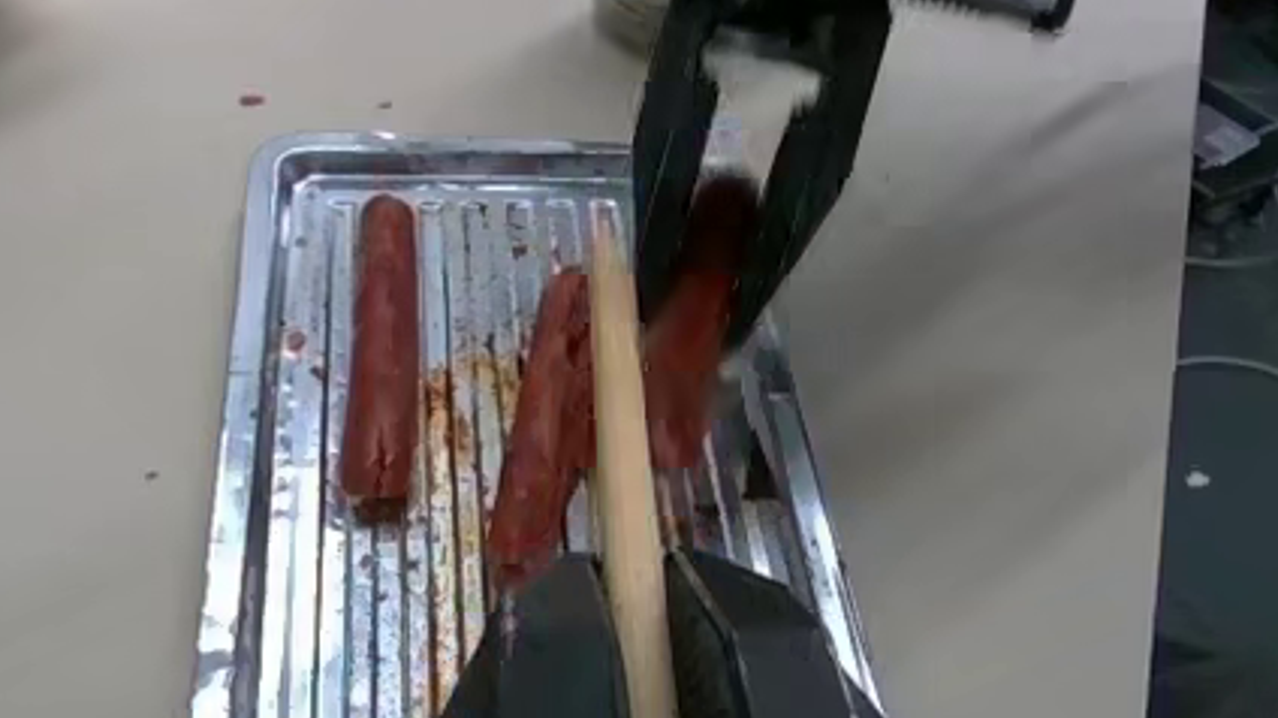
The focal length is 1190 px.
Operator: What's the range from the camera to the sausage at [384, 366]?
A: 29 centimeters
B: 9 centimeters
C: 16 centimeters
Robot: A
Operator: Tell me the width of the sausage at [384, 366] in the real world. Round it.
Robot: 2 centimeters
